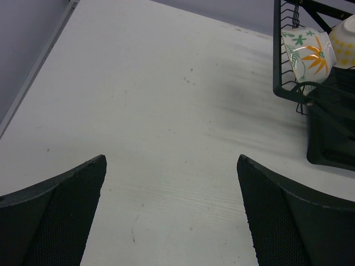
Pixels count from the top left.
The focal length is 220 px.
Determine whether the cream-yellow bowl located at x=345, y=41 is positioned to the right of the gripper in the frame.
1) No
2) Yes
2)
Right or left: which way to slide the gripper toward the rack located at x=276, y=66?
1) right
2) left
1)
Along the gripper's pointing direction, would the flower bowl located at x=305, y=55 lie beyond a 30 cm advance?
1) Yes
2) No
2)
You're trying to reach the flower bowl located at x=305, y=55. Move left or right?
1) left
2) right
2)
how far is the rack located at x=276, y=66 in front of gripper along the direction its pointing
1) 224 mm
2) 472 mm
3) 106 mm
1)
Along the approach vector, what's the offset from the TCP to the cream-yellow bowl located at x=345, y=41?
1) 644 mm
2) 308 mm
2)
